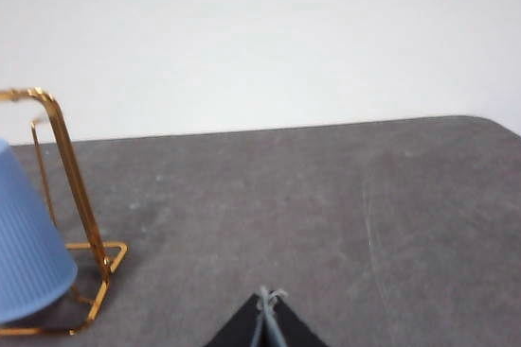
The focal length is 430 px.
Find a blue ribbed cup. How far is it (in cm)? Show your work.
Position in the image: (16, 267)
Opposite edges: (17, 161), (17, 318)
Size in pixels = 318 - 161 = 157 px
Real size ≈ 10.5 cm
Distance from the camera = focal length * real size / size in pixels = 430 * 10.5 / 157 = 28.8 cm
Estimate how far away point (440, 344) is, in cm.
30.0
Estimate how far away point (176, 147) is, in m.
0.69
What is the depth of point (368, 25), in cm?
67.8
